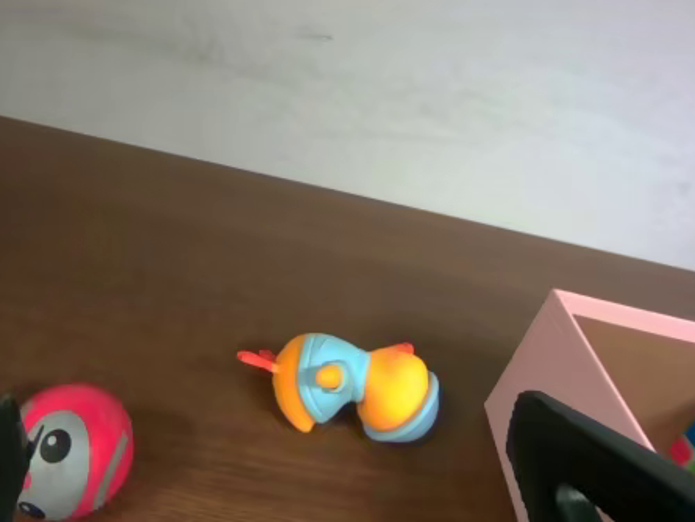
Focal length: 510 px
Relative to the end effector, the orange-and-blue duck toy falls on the right.
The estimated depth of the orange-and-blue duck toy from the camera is 28.2 cm.
